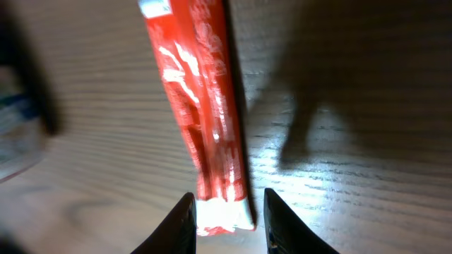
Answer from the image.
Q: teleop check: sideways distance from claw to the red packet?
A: left: 0.014 m
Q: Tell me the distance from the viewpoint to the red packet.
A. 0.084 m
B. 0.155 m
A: A.
